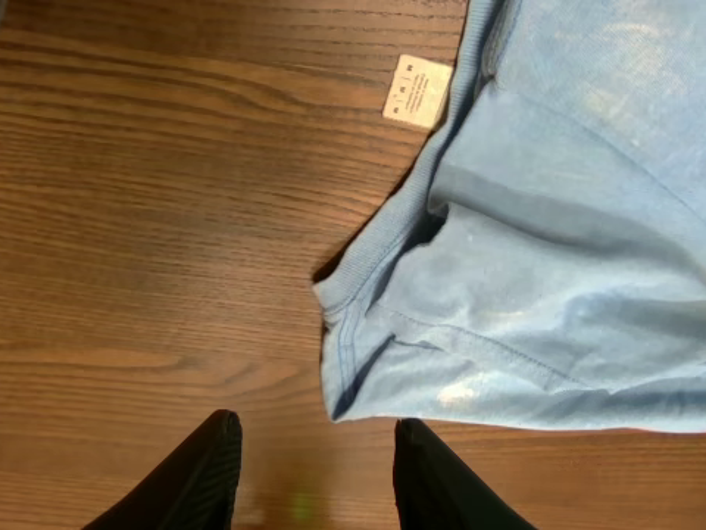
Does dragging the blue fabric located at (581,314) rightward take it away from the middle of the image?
Yes.

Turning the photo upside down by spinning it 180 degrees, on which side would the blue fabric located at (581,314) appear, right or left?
Left.

